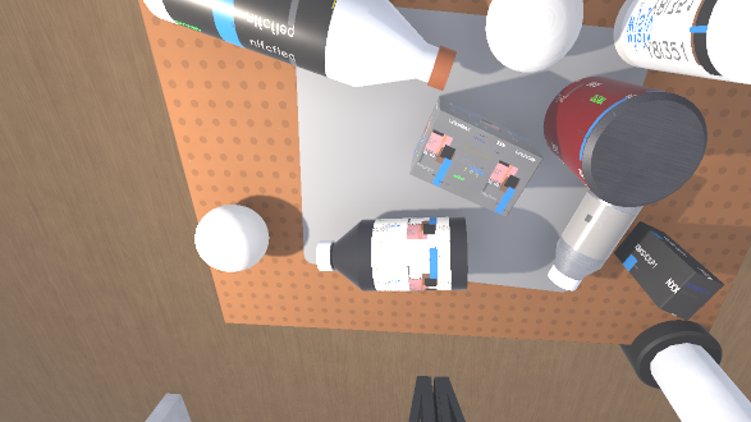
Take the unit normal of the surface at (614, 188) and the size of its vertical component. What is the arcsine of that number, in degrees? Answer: 90 degrees.
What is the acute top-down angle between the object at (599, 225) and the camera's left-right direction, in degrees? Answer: 74 degrees.
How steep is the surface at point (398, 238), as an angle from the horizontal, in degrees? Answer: 55 degrees.
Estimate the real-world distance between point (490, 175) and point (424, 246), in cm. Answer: 9 cm.
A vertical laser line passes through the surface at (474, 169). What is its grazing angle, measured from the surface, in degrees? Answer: 90 degrees.
